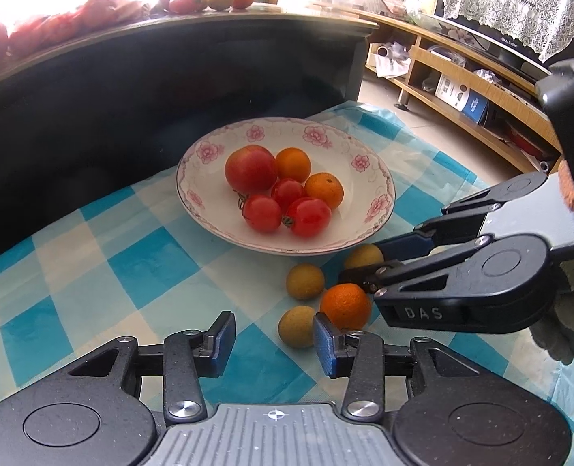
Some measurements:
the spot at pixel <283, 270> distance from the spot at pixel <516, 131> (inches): 48
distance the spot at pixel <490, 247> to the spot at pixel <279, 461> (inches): 5
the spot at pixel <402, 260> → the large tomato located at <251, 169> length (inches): 5
